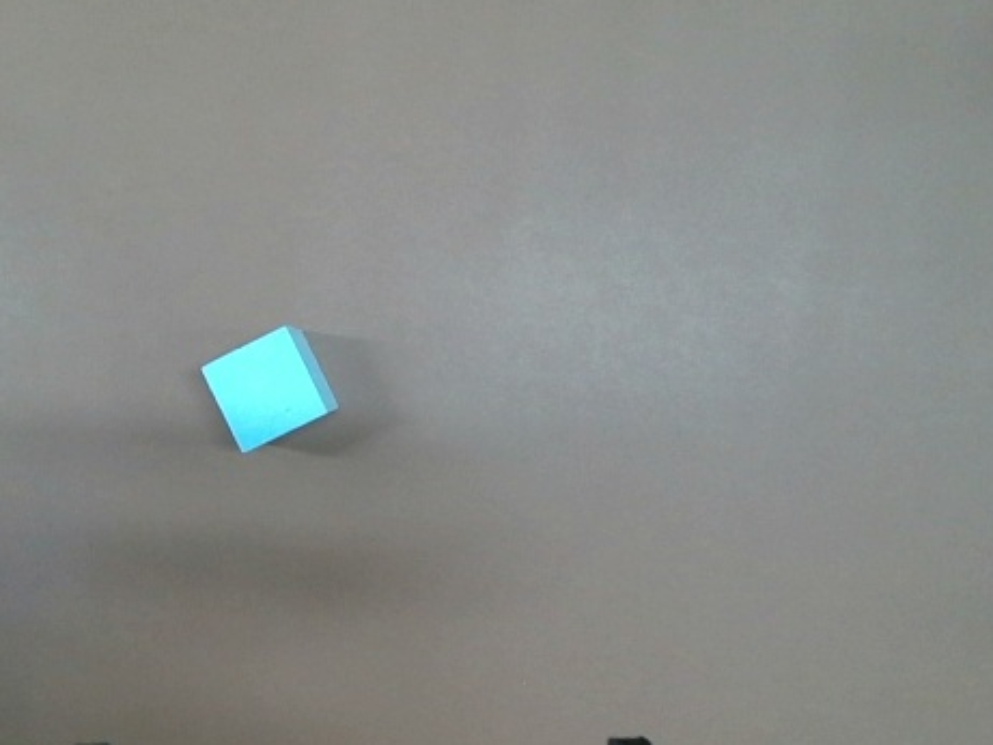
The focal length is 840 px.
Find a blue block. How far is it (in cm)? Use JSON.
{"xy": [268, 384], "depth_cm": 50.6}
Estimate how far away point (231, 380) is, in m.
0.507
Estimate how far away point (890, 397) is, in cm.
55.0
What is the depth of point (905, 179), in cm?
53.6
